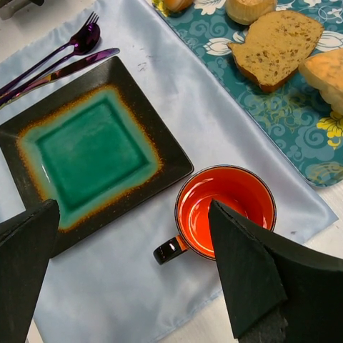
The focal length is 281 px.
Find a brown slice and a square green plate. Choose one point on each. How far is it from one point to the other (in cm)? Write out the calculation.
Brown slice: pixel (277, 46), depth: about 35.1 cm
Square green plate: pixel (88, 146), depth: about 38.3 cm
Offset across the image: about 27.5 cm
Depth offset = 38.3 - 35.1 = 3.2 cm
Total distance = sqrt(offset across the image^2 + depth offset^2) = sqrt(27.5^2 + 3.2^2) = 27.7 cm
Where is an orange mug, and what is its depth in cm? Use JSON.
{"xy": [246, 195], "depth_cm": 29.3}
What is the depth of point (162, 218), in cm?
34.2
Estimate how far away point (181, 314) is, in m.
0.305
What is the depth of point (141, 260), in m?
0.332
